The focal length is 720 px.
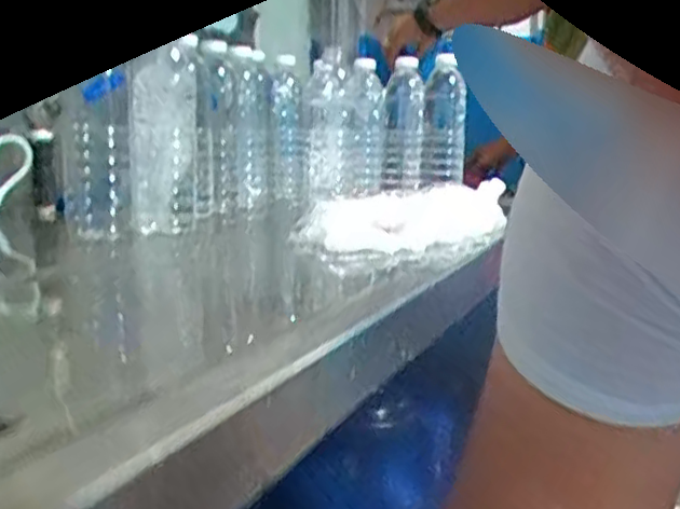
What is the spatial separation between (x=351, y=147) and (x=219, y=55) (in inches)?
9.40

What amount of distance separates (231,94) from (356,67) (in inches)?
8.78

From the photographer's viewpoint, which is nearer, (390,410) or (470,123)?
(390,410)

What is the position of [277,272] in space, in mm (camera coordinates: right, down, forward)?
(-86, 25, 1001)

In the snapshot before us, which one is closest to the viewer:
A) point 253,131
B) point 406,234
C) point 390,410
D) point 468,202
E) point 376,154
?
point 406,234

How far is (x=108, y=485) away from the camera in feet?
0.668

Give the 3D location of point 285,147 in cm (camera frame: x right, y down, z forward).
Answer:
(-7.8, -15.4, 103.3)

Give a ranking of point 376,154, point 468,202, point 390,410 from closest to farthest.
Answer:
point 468,202
point 390,410
point 376,154

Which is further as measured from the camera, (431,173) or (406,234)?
(431,173)

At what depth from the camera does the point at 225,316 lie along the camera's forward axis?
86.3cm

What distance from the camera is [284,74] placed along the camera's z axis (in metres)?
1.047

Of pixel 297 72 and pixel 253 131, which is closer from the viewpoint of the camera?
pixel 253 131

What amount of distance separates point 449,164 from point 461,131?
0.051 m

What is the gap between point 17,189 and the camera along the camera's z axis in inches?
32.22

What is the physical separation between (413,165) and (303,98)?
20.1 cm

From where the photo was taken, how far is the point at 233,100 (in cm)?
90.6

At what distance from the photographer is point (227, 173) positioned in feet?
2.898

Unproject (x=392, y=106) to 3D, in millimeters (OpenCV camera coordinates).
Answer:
(76, -215, 1042)

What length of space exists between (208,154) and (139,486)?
65.1 centimetres

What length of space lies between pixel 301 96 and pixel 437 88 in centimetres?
20.9

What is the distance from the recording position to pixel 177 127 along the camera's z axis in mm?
713

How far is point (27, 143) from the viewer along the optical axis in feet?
2.638

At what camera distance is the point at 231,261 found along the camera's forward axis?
890 mm
